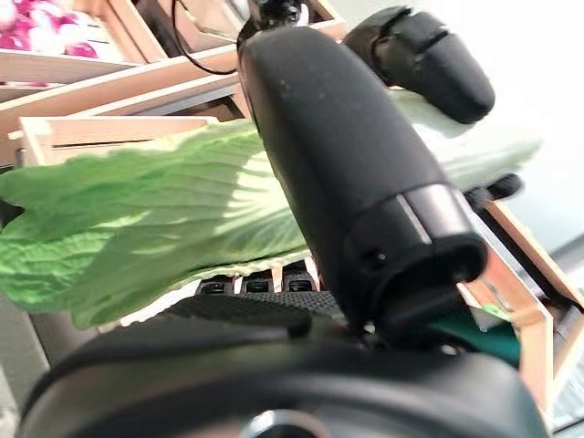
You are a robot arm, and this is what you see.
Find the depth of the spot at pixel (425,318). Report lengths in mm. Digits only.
58
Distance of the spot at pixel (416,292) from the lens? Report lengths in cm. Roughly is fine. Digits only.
6
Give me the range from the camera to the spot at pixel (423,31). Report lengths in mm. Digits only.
129
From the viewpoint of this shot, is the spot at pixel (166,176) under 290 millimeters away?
Yes.
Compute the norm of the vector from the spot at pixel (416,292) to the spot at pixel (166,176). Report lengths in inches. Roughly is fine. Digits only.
4
